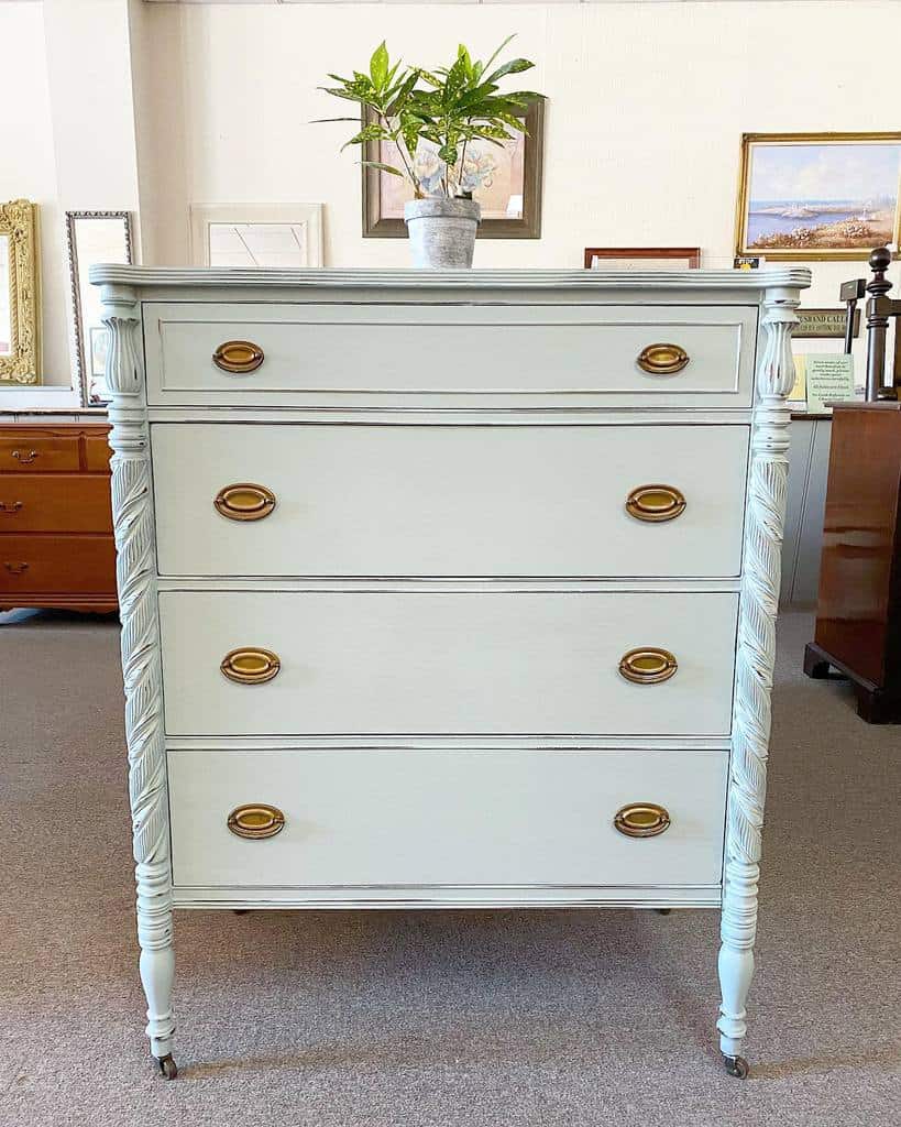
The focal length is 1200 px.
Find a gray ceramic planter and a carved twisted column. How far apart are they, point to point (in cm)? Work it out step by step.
Gray ceramic planter: at (441, 231), depth ≈ 177.6 cm
Carved twisted column: at (142, 668), depth ≈ 171.5 cm
Gap across the image ≈ 76.9 cm
Depth gap = 177.6 - 171.5 = 6.1 cm
Straight-line distance = √(gap across the image² + depth gap²) = √(76.9² + 6.1²) = 77.1 cm
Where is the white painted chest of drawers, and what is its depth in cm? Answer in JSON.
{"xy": [447, 593], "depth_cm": 171.9}
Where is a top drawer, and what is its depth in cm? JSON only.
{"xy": [451, 357], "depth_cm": 166.3}
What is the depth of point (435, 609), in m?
1.723
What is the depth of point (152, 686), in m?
1.727
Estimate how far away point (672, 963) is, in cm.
205.1
